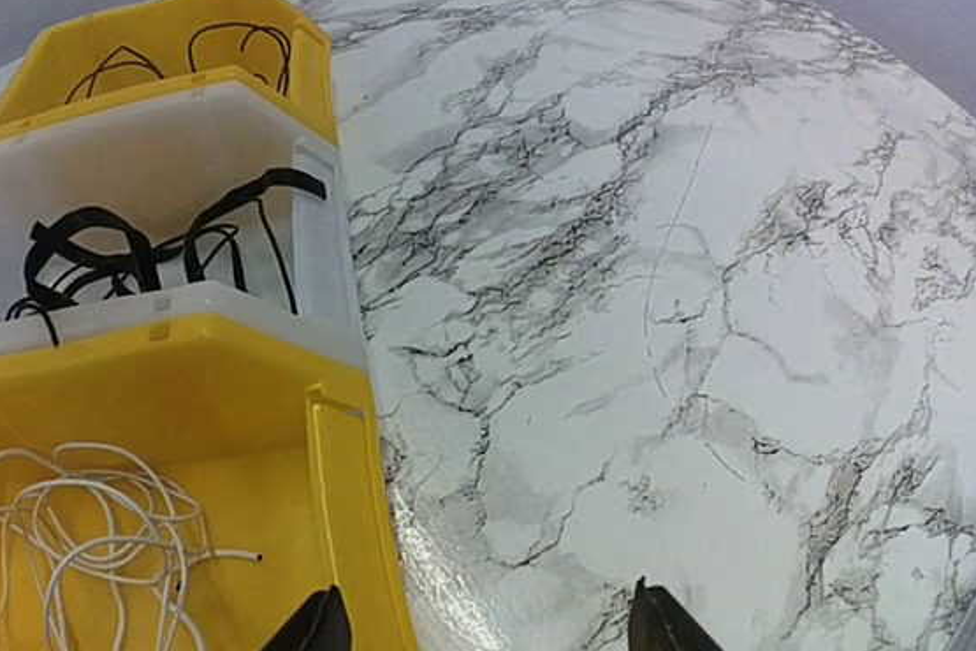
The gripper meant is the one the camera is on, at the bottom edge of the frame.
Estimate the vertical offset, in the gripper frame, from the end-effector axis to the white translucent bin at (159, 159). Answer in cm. It's 5.2cm up.
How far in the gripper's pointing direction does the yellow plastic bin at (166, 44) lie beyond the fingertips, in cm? Still 26.8cm.
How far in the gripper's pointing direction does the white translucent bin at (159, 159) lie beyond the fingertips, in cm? Still 17.3cm.
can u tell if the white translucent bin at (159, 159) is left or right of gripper For the white translucent bin at (159, 159), it's left.
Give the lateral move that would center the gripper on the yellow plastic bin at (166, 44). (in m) Roughly 0.189m left.
